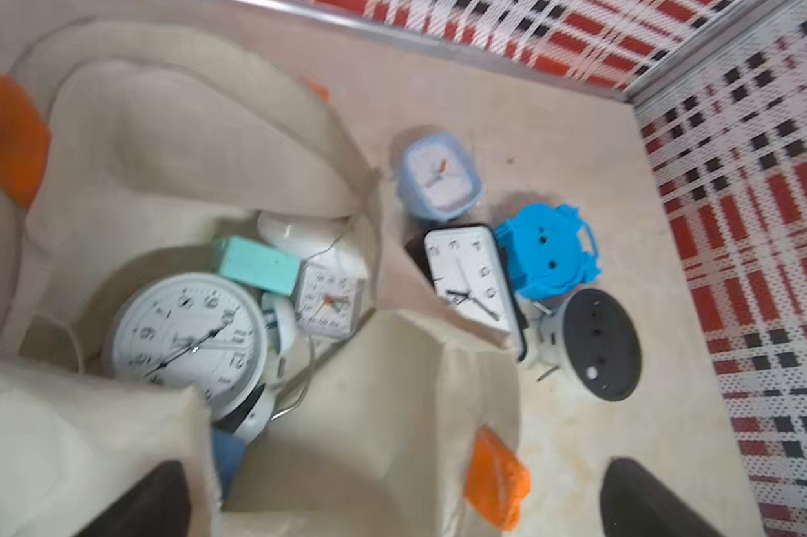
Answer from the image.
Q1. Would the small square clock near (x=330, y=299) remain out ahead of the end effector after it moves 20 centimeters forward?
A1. yes

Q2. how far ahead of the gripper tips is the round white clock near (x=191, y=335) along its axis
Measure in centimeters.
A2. 19.4 centimeters

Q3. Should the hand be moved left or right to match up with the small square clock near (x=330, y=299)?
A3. left

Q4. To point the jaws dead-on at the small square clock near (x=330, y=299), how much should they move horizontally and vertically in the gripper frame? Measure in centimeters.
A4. left 5.4 centimeters, down 12.5 centimeters

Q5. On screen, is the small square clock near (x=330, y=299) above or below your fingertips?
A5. above

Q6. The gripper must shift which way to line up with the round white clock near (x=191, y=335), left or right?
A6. left

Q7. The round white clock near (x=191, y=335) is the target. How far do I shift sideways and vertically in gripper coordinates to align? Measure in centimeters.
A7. left 14.9 centimeters, down 11.7 centimeters

